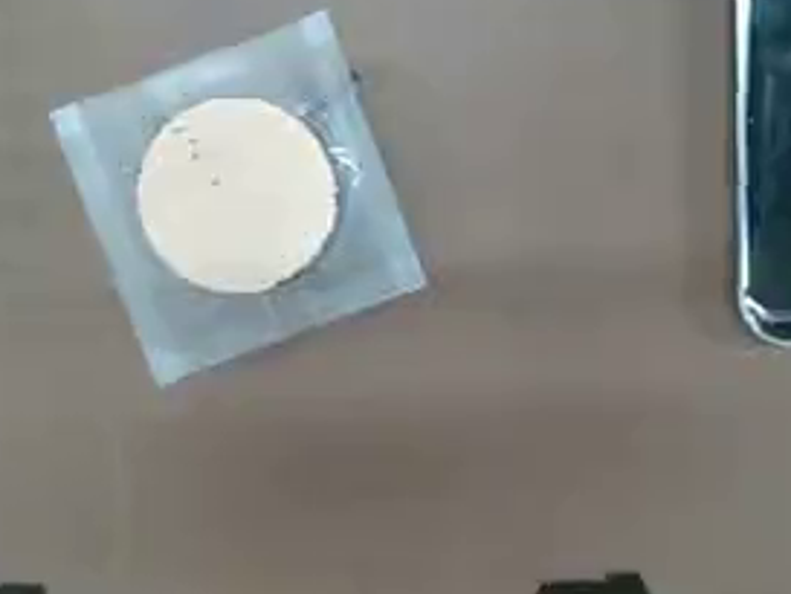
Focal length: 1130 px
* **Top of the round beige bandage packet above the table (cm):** 12.8
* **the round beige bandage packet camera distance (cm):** 47.1
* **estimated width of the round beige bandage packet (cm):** 8.2
